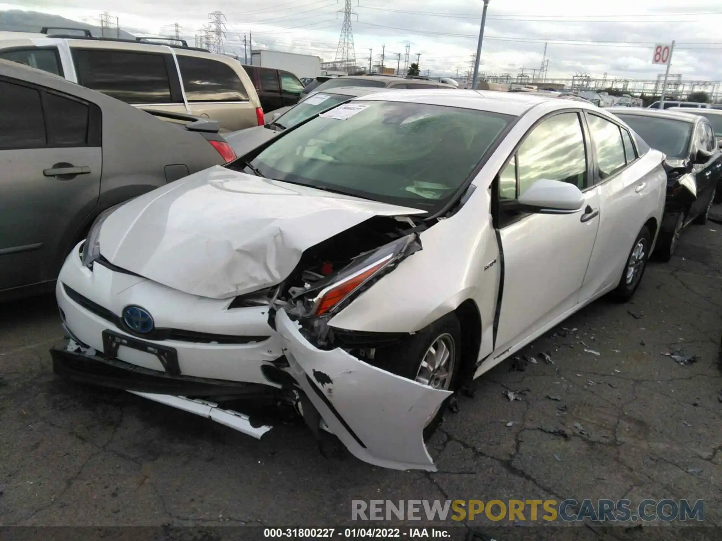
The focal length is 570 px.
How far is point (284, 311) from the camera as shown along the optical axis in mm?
2207

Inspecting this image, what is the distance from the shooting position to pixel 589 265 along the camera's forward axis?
12.6 feet

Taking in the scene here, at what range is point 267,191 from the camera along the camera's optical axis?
2975mm

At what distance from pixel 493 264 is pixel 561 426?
1.03 meters

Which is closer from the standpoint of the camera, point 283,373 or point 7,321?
point 283,373

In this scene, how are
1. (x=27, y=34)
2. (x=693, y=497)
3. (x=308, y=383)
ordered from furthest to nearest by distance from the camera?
(x=27, y=34)
(x=693, y=497)
(x=308, y=383)

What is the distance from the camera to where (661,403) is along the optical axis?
3.40 meters

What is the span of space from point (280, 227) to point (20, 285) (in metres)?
2.04

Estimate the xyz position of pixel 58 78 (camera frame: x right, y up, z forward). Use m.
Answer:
(-2.02, 1.28, 3.77)

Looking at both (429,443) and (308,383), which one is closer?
(308,383)

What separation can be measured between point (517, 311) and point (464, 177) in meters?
0.80

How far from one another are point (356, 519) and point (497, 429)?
101cm

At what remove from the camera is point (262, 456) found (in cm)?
263

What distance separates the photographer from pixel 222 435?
108 inches

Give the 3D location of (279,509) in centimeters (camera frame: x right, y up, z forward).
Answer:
(-34, -98, 233)

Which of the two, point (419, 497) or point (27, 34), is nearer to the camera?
point (419, 497)

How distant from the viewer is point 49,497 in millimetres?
2275

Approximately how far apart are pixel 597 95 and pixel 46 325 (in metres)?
27.9

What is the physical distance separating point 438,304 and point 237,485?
1.16 metres

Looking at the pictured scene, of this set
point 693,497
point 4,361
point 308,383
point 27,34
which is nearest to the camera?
point 308,383

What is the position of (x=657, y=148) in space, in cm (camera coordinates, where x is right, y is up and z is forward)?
(366, 150, 698)

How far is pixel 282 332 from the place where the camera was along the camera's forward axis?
2.17 m

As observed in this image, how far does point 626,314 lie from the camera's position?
4.77 metres
